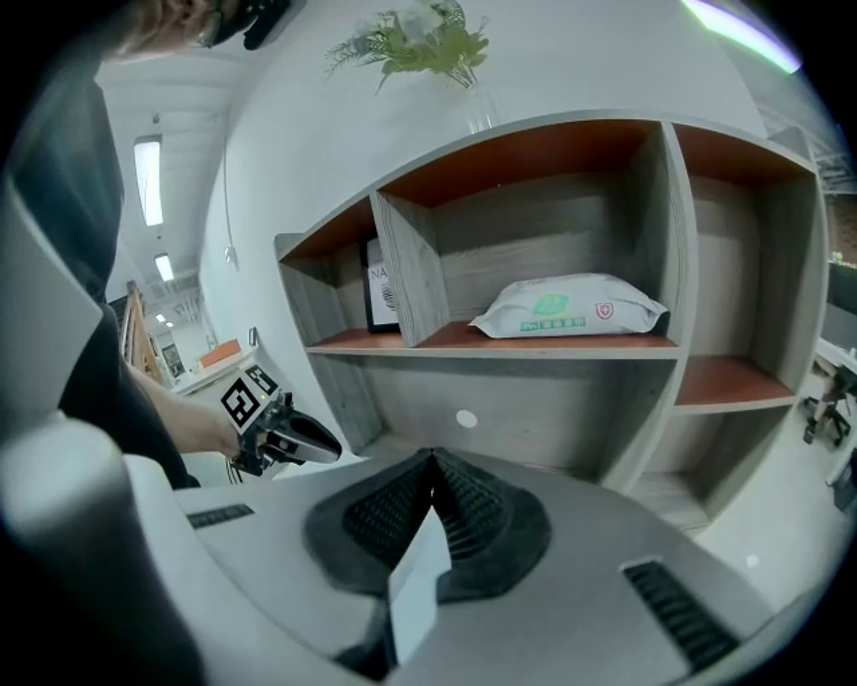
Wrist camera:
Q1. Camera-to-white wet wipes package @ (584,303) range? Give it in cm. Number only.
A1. 16.9

